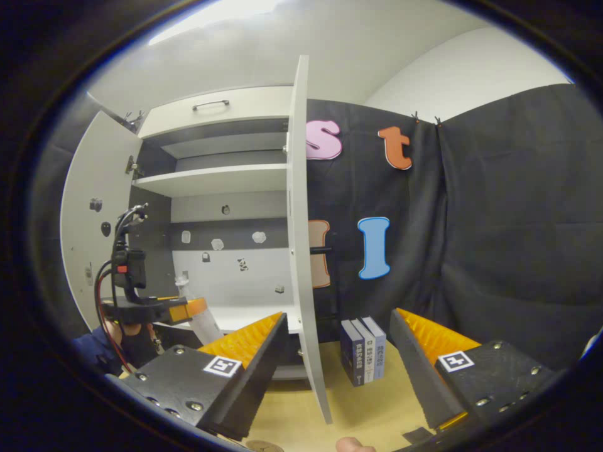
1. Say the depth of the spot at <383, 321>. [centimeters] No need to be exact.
~82cm
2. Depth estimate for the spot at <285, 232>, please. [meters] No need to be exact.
~0.72m
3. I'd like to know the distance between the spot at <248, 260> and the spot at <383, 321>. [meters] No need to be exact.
~0.71m
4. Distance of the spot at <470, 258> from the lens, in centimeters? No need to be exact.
~64cm
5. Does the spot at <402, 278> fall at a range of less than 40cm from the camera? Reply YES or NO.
NO
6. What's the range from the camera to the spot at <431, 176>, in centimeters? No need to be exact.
~83cm
